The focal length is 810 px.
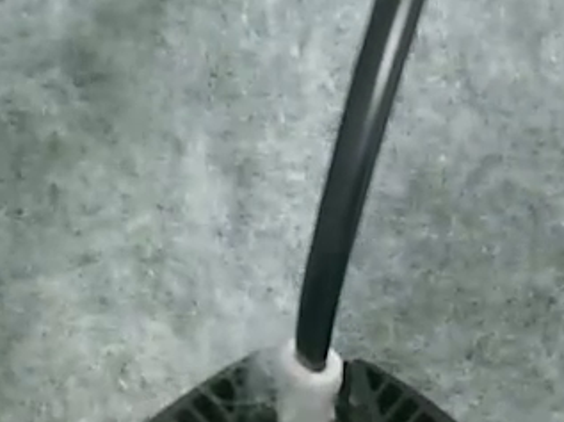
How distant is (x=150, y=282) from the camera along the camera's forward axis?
0.168 metres

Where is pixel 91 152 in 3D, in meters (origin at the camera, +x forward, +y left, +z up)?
(0.168, 0.038, 0.012)

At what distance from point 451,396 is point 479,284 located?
0.080 ft

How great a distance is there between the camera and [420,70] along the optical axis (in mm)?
167

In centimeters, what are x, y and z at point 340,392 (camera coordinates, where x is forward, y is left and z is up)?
(13.0, -1.0, -3.0)

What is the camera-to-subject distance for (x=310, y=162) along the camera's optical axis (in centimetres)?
16.7

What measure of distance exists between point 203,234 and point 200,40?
0.039 m

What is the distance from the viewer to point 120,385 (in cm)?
16.8

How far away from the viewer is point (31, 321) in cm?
16.9

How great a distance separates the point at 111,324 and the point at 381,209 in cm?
6.1

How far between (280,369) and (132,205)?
5.6 centimetres

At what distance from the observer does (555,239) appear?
0.546ft

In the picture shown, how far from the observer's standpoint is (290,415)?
0.127 m

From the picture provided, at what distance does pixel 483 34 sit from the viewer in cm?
16.6

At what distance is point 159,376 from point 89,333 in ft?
0.055

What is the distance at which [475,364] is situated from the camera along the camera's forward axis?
0.167 meters

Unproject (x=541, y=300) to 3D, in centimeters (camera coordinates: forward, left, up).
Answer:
(16.6, -5.5, -1.9)

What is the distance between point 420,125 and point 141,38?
5.9 cm
